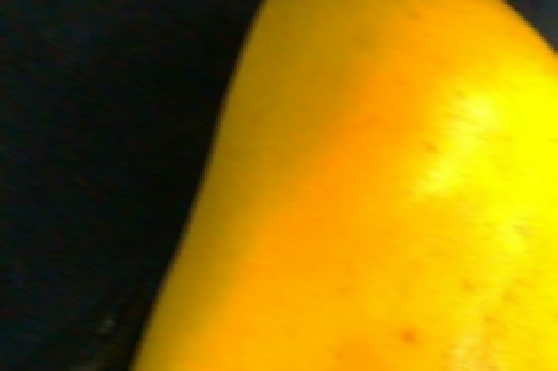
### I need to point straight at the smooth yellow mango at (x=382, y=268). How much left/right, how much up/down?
0.004 m to the left, 0.025 m up

